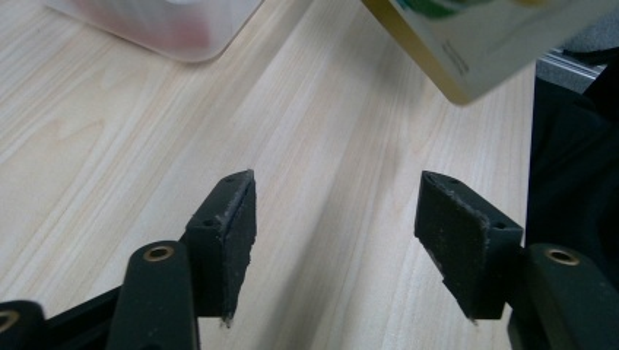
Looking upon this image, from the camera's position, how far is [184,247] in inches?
2.68

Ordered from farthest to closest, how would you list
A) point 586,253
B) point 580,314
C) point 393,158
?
point 586,253 → point 393,158 → point 580,314

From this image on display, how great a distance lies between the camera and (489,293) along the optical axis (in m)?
0.07

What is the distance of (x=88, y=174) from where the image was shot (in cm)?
16.0

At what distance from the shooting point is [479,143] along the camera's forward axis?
0.19 meters

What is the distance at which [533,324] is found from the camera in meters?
0.06

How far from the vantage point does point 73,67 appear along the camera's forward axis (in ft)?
0.61

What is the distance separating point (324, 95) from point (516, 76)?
13.6 centimetres

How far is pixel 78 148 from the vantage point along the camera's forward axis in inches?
6.51

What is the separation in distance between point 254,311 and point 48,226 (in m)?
0.10

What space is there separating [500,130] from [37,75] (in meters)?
0.28

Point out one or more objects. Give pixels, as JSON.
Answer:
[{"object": "pouch", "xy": [473, 50]}]

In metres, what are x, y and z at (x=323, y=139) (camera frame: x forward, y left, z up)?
(0.182, -0.008, 0.021)

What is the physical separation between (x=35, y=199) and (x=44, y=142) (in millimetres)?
32

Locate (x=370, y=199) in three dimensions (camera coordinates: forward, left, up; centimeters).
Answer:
(16.8, -3.2, -1.3)

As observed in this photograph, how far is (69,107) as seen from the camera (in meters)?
0.17

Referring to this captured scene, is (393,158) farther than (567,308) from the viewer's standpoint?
Yes

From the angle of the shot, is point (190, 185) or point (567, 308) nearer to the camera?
point (567, 308)
